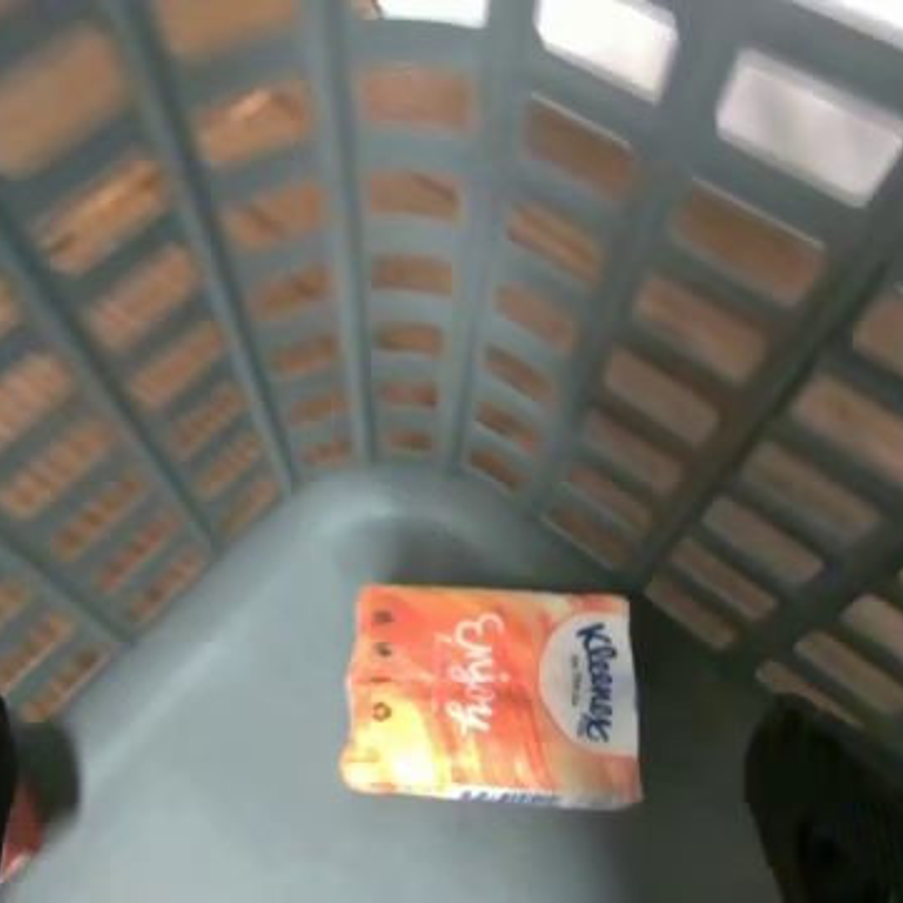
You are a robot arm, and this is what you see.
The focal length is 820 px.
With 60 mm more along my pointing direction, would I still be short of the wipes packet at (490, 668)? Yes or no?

Yes

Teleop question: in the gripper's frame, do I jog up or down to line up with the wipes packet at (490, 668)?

It's down in the gripper's frame.

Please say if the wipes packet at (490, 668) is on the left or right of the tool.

My answer: right.

